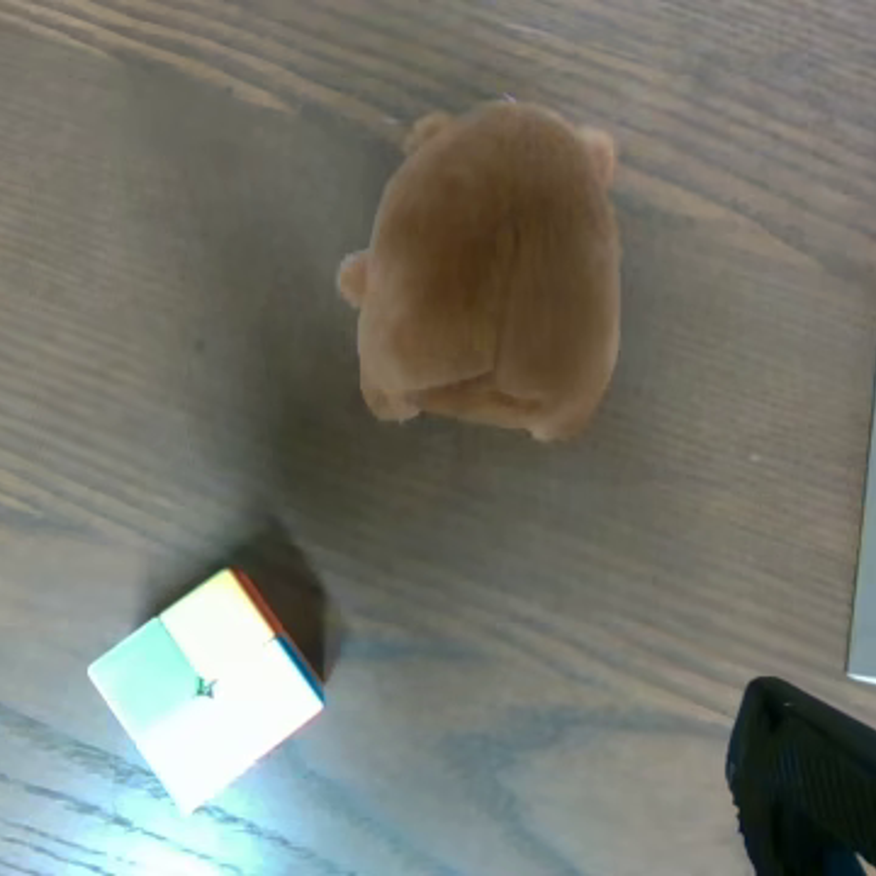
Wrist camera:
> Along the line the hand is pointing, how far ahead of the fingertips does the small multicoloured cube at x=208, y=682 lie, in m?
~0.100 meters.
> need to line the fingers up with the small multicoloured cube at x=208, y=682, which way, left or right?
Left.
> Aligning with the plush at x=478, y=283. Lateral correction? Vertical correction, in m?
0.038 meters right / 0.012 meters up.
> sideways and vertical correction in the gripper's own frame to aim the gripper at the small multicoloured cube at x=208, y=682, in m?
0.039 meters left / 0.088 meters down.
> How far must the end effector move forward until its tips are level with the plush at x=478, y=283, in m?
~0.153 meters.
